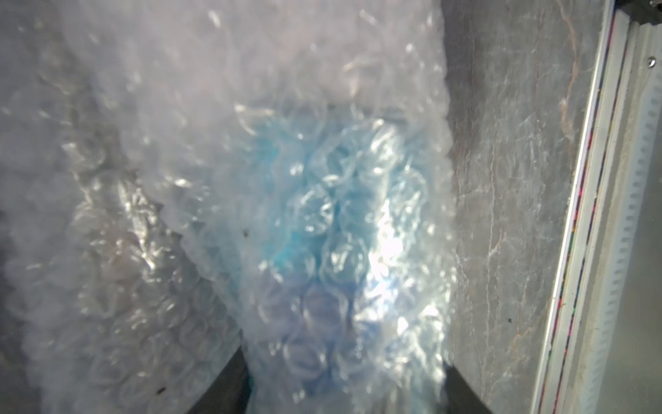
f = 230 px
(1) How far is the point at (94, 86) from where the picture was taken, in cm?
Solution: 7.3 cm
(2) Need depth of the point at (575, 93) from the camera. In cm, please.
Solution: 17.5 cm
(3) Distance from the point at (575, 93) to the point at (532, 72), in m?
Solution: 0.056 m
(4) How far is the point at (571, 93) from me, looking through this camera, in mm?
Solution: 172 mm
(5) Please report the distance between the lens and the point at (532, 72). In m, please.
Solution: 0.153 m
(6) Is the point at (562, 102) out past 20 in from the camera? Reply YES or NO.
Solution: NO
